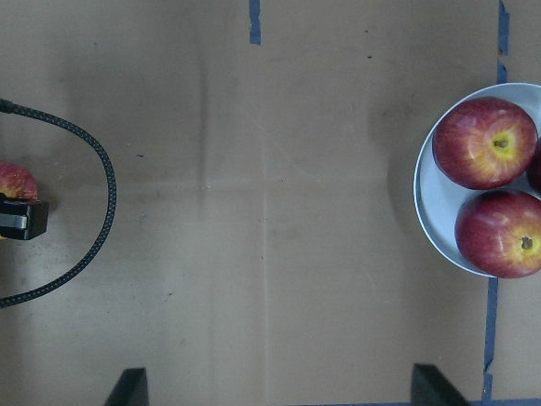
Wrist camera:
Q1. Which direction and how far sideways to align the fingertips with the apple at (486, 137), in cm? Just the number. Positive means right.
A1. +18.2

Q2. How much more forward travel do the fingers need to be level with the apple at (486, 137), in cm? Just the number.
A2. 20.1

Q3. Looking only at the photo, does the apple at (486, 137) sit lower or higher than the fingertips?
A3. higher

